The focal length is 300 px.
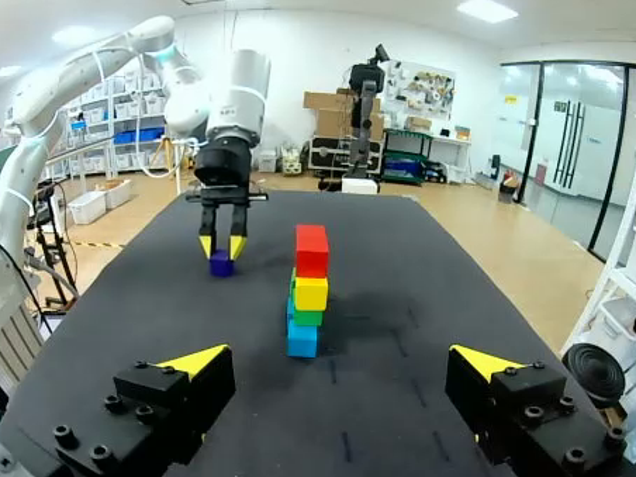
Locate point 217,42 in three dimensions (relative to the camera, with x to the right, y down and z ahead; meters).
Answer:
(-1.610, -2.955, 3.628)

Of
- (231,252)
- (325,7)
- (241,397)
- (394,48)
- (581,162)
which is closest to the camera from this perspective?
(241,397)

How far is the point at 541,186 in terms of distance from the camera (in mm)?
3294

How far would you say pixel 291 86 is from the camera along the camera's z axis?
4.015m

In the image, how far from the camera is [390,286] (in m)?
0.437

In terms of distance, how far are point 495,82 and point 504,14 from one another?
1.801 meters

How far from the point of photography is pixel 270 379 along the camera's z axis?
0.900 ft

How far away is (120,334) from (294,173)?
3.853 m

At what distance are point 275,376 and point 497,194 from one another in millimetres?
4709

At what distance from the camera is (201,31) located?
11.545ft

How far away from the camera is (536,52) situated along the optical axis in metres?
2.883

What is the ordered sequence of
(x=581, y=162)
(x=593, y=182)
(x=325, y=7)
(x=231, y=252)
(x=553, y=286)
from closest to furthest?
(x=231, y=252), (x=553, y=286), (x=593, y=182), (x=581, y=162), (x=325, y=7)

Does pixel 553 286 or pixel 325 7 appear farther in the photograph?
pixel 325 7

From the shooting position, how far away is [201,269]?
451 mm

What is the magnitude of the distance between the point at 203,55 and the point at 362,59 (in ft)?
8.005

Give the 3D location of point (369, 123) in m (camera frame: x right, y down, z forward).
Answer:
(0.438, -1.033, 2.487)

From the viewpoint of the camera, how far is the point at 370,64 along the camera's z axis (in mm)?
2323

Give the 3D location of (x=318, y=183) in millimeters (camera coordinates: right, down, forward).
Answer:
(3, -657, 3531)

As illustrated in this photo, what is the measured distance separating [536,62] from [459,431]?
4.979 metres

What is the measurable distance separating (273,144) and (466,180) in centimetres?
317.3

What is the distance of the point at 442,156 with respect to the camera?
4433 mm

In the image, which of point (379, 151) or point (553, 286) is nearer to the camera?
point (553, 286)

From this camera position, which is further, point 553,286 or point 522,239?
point 522,239
